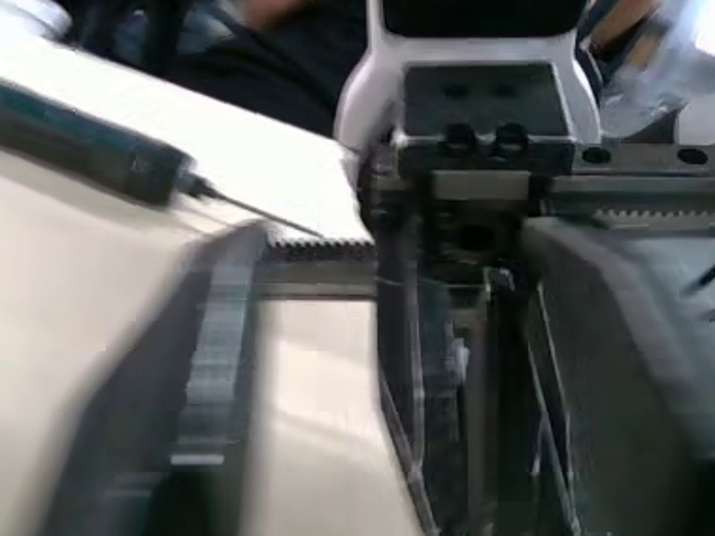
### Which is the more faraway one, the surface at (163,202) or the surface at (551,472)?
surface at (163,202)

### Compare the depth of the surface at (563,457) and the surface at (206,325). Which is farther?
surface at (563,457)

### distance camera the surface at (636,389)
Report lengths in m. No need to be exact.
0.07

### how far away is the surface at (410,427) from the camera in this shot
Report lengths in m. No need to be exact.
0.11

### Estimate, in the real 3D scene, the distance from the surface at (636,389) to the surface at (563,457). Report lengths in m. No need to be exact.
0.05

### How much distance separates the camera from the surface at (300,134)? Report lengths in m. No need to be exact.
0.66

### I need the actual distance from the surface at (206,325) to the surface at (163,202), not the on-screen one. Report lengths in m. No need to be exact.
0.42

